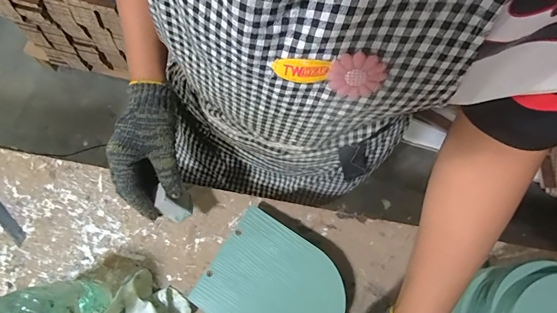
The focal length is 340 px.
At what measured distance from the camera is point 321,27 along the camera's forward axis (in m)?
0.219

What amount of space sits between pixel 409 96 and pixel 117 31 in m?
1.109

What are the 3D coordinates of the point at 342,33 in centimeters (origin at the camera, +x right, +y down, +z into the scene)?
(4.0, -7.7, 22.1)

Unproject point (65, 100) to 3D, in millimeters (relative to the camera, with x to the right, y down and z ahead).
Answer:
(-984, -259, 1504)

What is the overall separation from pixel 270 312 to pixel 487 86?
338 mm

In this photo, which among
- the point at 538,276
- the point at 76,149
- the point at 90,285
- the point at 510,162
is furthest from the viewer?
the point at 76,149

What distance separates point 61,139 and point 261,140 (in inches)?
53.58

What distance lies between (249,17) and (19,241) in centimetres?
46.5

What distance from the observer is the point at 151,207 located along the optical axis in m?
0.388

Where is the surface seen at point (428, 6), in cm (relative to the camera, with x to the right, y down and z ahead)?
(8.5, -8.6, 20.5)

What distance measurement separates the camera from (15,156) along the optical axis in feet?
1.557

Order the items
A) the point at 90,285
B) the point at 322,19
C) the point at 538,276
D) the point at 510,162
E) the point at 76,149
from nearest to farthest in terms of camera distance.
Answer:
the point at 322,19 → the point at 510,162 → the point at 538,276 → the point at 90,285 → the point at 76,149

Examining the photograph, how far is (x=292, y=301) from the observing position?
1.402 feet

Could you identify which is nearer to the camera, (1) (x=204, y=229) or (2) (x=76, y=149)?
(1) (x=204, y=229)

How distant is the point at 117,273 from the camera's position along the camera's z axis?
447mm

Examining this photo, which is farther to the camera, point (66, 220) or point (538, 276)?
point (66, 220)

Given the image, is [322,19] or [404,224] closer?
[322,19]

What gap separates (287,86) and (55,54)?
1.386 metres

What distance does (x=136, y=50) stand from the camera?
386 millimetres

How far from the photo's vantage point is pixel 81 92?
4.980 feet

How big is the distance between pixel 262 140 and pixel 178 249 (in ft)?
0.641

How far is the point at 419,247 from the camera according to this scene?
37.1cm

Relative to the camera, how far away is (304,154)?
0.452 m
